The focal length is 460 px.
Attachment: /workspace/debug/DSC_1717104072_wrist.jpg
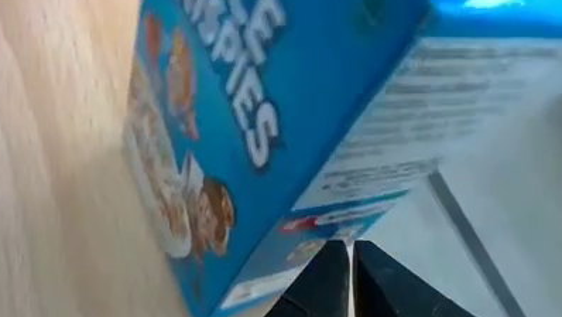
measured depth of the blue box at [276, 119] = 9cm
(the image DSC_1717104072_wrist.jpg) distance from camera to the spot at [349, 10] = 7cm
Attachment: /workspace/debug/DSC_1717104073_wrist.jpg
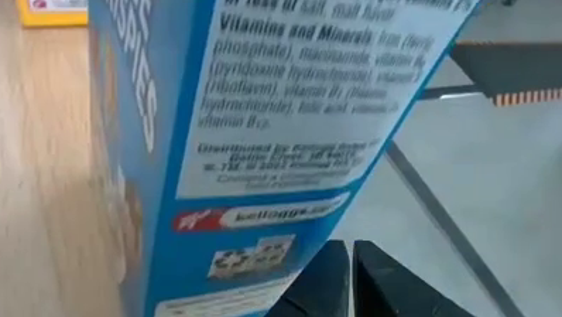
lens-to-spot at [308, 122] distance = 7cm
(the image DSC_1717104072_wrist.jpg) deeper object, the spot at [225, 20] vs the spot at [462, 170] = the spot at [462, 170]
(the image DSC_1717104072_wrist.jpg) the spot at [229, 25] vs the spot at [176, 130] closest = the spot at [229, 25]
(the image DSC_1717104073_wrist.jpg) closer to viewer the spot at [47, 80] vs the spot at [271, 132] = the spot at [271, 132]
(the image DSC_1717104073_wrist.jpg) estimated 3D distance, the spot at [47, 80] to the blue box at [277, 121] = 15cm
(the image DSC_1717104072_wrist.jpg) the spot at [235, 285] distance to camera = 12cm
